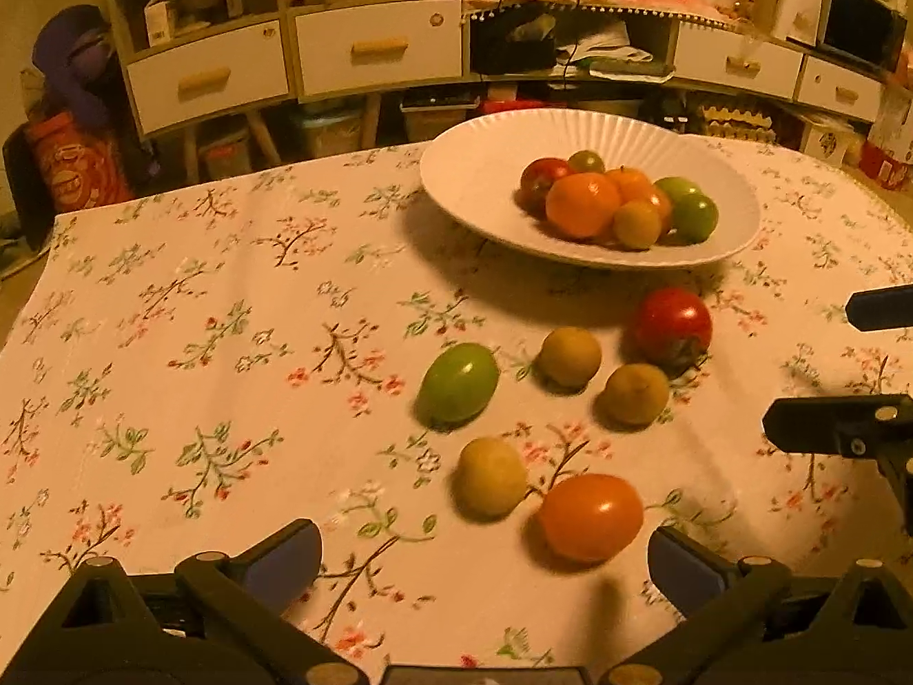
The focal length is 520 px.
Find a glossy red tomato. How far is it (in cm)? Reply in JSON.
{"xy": [673, 328], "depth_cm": 21.5}
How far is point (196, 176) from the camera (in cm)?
103.6
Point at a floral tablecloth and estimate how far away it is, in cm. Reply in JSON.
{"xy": [191, 352], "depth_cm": 23.6}
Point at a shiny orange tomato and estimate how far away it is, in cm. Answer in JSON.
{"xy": [592, 515], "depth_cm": 16.2}
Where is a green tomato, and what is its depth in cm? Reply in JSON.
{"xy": [457, 383], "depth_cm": 20.2}
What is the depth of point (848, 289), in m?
0.278
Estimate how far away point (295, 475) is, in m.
0.195
